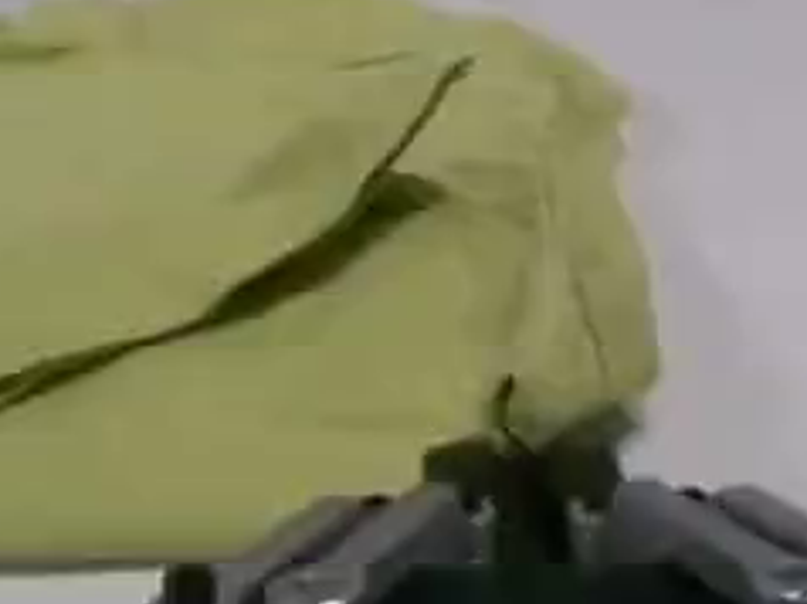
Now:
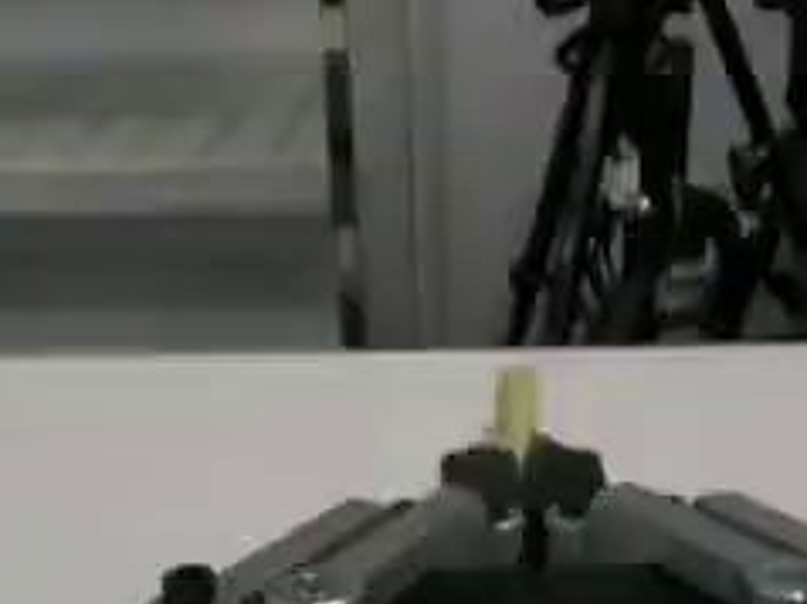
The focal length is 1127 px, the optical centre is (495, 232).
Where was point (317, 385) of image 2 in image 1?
out of view
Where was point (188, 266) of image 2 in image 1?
hidden
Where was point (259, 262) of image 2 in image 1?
hidden
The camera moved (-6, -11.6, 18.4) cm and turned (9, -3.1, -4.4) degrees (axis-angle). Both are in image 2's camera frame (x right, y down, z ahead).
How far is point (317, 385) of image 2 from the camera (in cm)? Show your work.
Same point in image 1: out of view, so can't triangulate
Depth by eye ≈ 42.0 cm
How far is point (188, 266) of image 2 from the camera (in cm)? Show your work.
Same point in image 1: hidden, so can't triangulate
Depth by eye ≈ 126.0 cm
